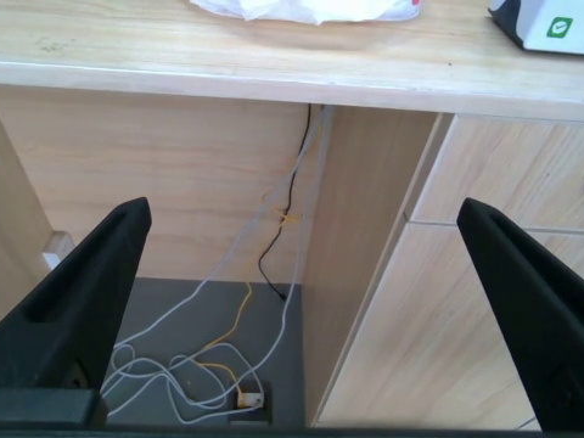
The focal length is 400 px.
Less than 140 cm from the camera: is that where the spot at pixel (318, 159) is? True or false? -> True
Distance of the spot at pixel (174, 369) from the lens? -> ~112.6 cm
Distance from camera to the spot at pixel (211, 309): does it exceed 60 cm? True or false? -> True
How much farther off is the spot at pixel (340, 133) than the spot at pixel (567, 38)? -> ~40.0 cm
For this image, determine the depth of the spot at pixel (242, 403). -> ~108.4 cm
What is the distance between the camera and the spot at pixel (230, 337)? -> ~119.4 cm
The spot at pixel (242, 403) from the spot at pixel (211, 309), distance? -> ~29.9 cm
